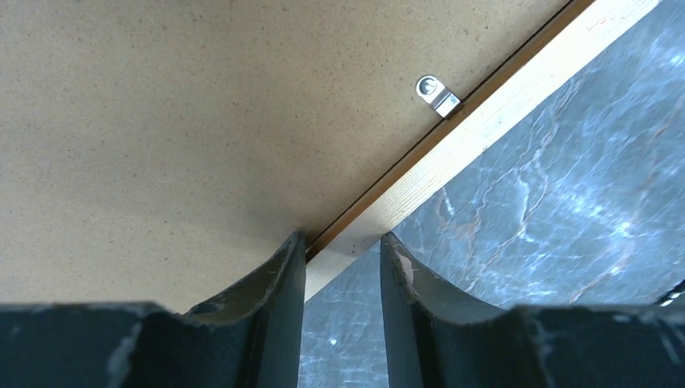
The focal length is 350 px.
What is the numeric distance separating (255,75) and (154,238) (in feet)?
0.284

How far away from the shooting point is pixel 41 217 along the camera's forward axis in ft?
0.460

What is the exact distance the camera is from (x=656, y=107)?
137 millimetres

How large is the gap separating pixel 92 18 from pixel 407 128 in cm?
10.5

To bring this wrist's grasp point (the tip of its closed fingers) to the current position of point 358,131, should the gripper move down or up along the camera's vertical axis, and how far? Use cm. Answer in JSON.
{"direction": "up", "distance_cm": 4.2}

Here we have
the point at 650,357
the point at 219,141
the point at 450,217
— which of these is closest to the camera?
the point at 650,357

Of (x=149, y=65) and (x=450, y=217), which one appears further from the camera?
(x=450, y=217)

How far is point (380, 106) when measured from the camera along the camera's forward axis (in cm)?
12.3

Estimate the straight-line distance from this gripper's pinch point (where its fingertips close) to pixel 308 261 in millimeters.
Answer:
20

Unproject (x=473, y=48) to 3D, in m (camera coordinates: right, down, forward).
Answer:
(0.041, -0.047, 0.113)

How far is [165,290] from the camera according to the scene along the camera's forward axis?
0.555 ft

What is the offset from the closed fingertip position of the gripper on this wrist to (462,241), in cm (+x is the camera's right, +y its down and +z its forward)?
(5.8, 0.4, 2.0)

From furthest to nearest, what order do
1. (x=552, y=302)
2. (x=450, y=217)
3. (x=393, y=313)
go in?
1. (x=552, y=302)
2. (x=450, y=217)
3. (x=393, y=313)

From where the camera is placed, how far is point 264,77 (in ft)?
0.376

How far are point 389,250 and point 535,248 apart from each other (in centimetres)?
10.0

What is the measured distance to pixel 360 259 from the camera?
0.174 m

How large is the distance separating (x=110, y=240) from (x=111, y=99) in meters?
0.066

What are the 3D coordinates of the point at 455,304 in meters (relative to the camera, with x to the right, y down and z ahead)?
(0.023, 0.023, 0.074)

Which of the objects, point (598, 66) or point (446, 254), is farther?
point (446, 254)

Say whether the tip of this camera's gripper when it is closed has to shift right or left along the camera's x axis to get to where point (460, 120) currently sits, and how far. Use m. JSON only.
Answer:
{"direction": "right", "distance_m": 0.042}

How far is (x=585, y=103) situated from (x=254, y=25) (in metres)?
0.125

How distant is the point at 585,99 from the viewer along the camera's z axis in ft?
0.438

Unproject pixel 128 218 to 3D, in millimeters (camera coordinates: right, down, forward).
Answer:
(-91, 10, 143)

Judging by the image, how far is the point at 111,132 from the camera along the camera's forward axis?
12.2cm

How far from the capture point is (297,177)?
0.137 meters

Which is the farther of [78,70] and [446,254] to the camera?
[446,254]

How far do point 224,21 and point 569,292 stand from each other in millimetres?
214
